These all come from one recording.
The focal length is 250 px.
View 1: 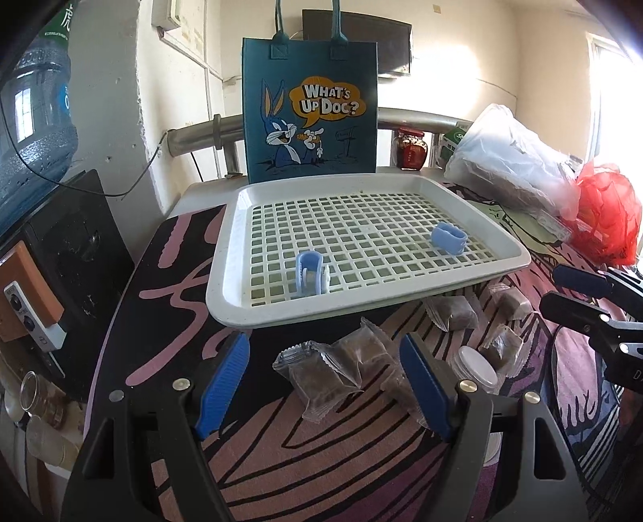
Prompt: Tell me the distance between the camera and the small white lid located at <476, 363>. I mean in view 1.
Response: About 12.6 centimeters.

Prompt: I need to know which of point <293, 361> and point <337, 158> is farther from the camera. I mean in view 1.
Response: Point <337, 158>.

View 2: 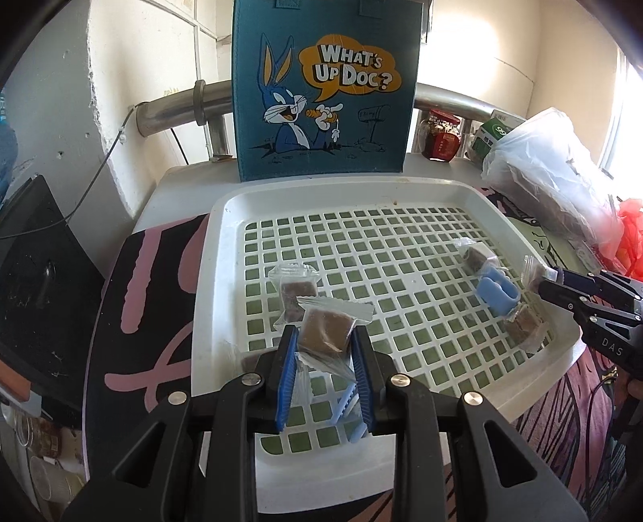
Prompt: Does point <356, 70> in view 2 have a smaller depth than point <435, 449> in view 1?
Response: Nope.

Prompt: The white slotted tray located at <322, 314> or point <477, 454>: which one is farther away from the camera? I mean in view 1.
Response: The white slotted tray located at <322, 314>.

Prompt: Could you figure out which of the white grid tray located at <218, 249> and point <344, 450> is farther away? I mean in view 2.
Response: The white grid tray located at <218, 249>.

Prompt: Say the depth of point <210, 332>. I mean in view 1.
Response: About 17.7 centimeters.

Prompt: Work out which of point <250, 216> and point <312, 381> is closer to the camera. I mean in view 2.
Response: Point <312, 381>.

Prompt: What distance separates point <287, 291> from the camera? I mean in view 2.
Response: About 15.5 centimeters.

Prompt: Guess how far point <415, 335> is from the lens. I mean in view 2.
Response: About 15.9 centimeters.

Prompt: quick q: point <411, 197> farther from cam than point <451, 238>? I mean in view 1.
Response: Yep.

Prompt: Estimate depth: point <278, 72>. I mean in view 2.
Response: About 23.5 centimeters.

